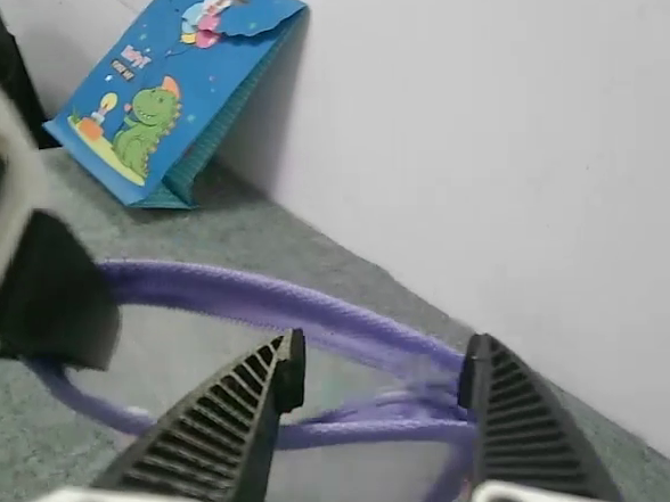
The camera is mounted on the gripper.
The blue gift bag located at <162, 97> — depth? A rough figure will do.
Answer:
Approx. 53 centimeters.
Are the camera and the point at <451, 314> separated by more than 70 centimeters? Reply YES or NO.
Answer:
NO.
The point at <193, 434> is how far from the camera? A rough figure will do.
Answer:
Approx. 9 centimeters.
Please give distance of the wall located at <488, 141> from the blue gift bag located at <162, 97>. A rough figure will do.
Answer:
Approx. 33 centimeters.
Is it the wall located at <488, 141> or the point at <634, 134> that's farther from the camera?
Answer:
The wall located at <488, 141>.
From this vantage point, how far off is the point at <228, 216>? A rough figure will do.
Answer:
Approx. 51 centimeters.
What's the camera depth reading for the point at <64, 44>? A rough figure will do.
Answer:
Approx. 73 centimeters.
